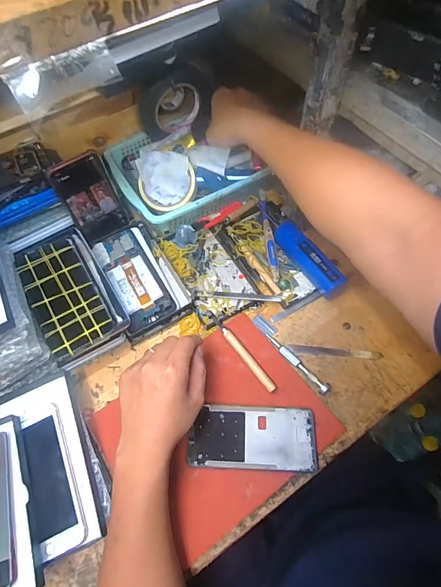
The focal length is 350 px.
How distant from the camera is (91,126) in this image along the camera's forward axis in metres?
0.555

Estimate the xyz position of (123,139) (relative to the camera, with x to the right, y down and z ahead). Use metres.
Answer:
(-0.164, -0.262, 0.599)

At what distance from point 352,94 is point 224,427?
1.375 feet

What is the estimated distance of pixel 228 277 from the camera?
0.546 m

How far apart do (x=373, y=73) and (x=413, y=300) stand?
28.7cm

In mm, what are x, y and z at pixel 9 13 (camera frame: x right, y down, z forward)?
(-88, -117, 148)

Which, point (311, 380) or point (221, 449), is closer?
point (221, 449)

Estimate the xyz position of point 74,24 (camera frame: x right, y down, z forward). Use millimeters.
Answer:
(-66, -122, 161)

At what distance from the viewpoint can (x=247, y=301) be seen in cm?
52.0

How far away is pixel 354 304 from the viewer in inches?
20.49

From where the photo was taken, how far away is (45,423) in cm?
40.9

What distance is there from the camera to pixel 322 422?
432 mm

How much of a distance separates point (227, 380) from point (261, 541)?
244 mm

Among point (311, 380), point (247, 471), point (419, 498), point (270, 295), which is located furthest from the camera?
point (419, 498)

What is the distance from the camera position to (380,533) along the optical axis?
41.3 centimetres

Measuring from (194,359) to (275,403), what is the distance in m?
0.122

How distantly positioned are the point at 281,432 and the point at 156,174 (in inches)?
17.08

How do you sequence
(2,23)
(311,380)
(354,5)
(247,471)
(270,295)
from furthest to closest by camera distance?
(270,295) > (311,380) > (247,471) > (354,5) > (2,23)

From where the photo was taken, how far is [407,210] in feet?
0.980

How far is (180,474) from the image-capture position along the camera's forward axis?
0.404m

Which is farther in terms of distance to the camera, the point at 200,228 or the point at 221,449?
the point at 200,228

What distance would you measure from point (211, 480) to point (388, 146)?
43.2 centimetres
